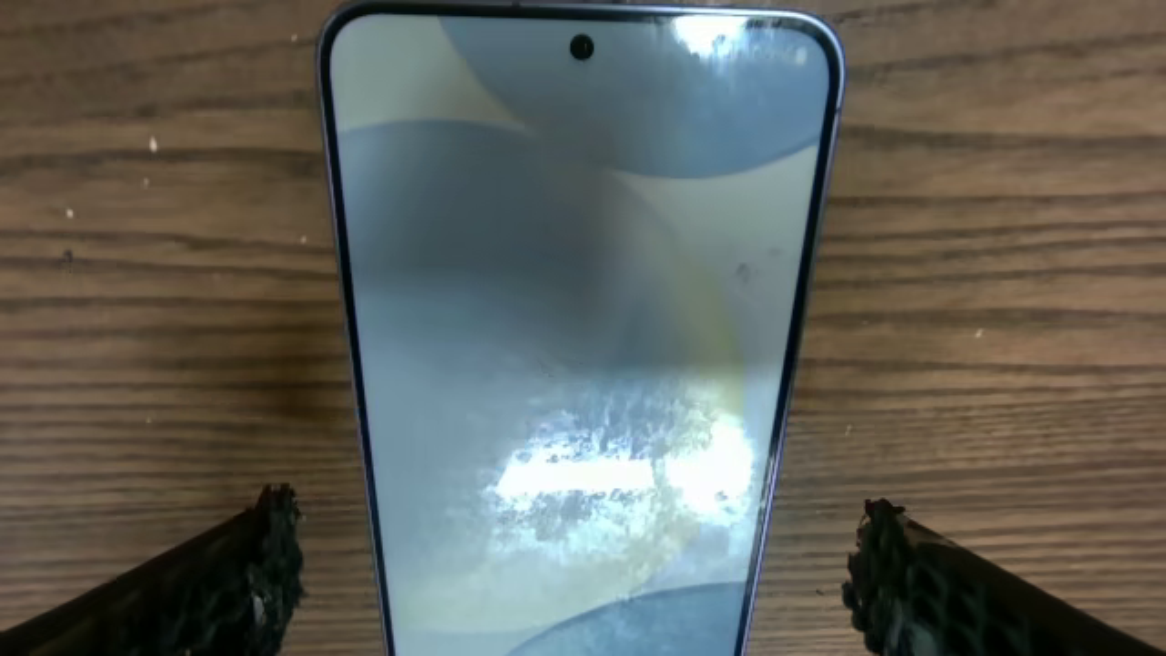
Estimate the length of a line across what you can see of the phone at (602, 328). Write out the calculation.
Real span ≈ 7.6 cm
Edge pixels: (348, 328), (800, 328)
Span in the image = 800 − 348 = 452 px
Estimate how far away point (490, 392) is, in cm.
10.3
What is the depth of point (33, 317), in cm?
10.4
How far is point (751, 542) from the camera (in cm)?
11.8
